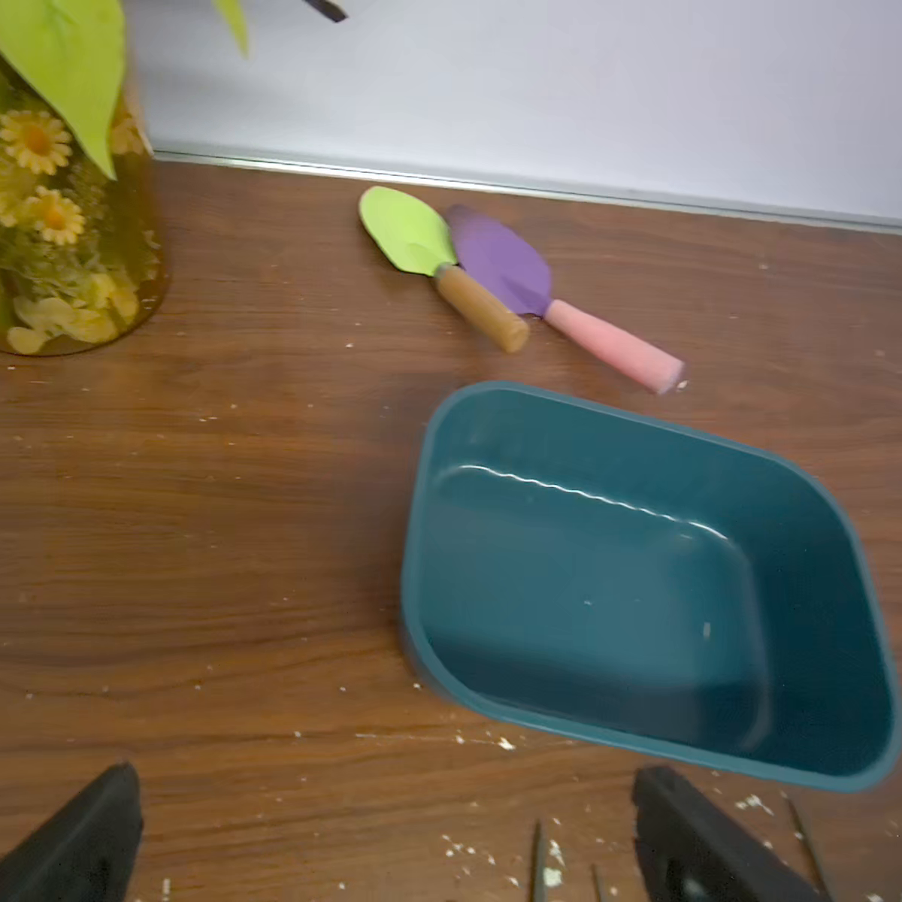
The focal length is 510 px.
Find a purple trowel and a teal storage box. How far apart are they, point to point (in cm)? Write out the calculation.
Purple trowel: pixel (497, 255), depth ~ 41.0 cm
Teal storage box: pixel (643, 596), depth ~ 30.6 cm
Offset across the image ~ 24.6 cm
Depth offset = 41.0 - 30.6 = 10.4 cm
Distance = sqrt(offset across the image**2 + depth offset**2) = sqrt(24.6**2 + 10.4**2) = 26.7 cm
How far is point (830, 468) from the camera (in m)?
0.390
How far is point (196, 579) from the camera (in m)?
0.274
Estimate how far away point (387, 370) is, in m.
0.354
